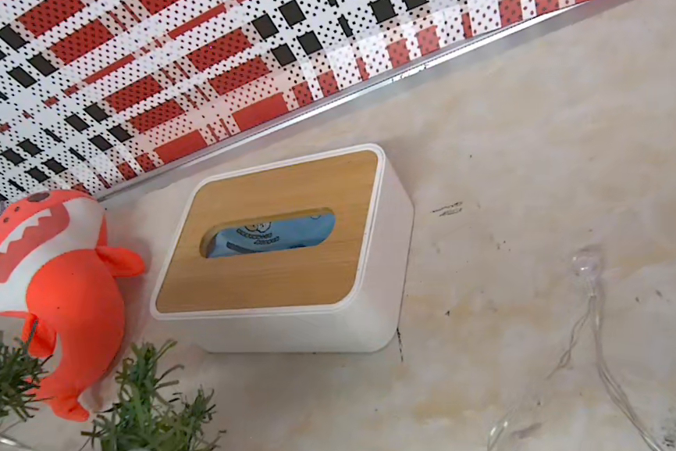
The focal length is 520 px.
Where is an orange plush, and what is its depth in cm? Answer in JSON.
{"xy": [49, 267], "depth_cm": 46.1}
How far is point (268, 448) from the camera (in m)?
0.36
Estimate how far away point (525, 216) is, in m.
0.36
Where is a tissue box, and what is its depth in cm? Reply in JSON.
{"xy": [314, 296], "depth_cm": 32.8}
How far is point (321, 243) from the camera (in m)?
0.35
